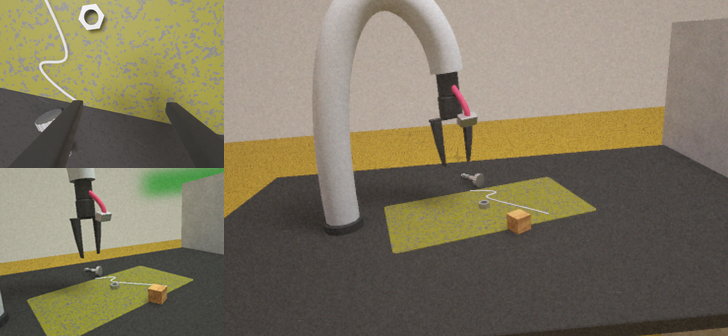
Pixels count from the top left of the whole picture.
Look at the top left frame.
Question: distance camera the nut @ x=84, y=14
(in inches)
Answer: Around 7.2 in.

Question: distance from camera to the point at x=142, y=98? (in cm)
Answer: Around 23.3 cm.

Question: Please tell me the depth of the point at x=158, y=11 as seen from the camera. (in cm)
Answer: Around 19.3 cm.

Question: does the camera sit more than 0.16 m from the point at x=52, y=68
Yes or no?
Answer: Yes.

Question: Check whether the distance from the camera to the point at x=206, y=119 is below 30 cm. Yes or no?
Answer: Yes.

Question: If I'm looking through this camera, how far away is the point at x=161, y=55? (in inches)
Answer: Around 8.3 in.

